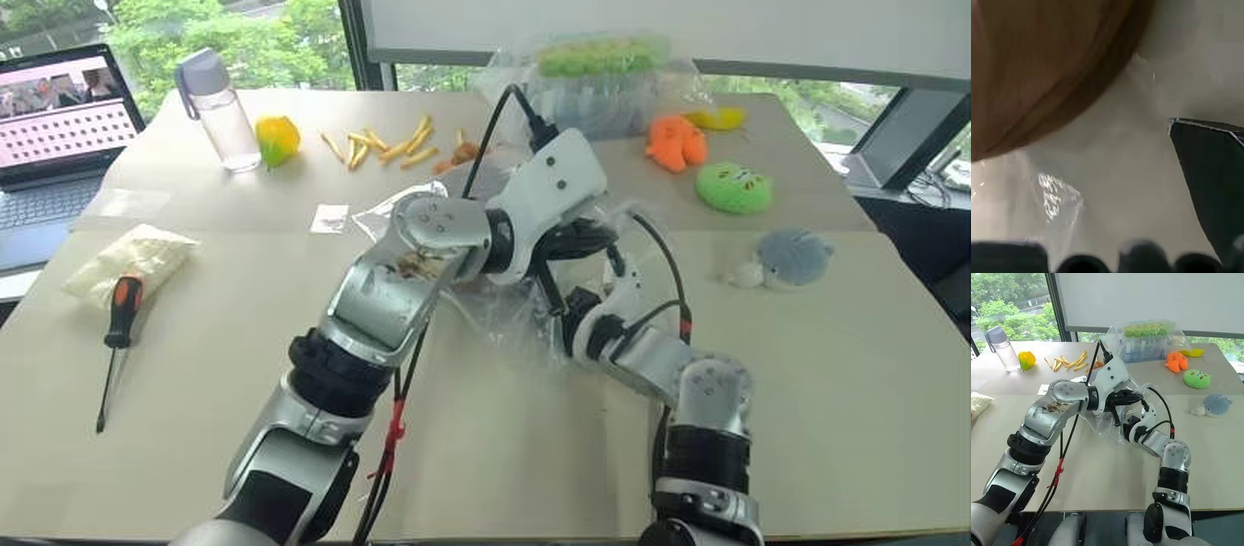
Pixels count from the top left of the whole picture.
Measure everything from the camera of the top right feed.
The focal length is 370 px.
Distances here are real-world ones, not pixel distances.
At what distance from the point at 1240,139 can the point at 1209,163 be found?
0.42 inches

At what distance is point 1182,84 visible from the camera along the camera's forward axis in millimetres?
110

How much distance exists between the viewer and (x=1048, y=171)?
0.16m

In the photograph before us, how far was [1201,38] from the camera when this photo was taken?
103 millimetres

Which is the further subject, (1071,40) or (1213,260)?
(1071,40)

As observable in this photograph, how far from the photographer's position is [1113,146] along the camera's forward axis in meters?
0.13

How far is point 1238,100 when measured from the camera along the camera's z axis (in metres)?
0.10

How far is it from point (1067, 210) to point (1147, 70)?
0.07m

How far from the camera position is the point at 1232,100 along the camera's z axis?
0.337 ft

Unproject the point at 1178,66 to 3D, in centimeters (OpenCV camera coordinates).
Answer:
(2.0, -2.0, 11.0)

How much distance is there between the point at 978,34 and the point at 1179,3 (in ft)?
0.20

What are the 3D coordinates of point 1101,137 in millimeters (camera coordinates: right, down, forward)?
(-3, 0, 134)

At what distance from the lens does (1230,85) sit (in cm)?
10.2

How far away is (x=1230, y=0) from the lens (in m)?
0.10

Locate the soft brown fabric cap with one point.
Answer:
[1037,16]

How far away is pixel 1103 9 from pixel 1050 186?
8.8 centimetres
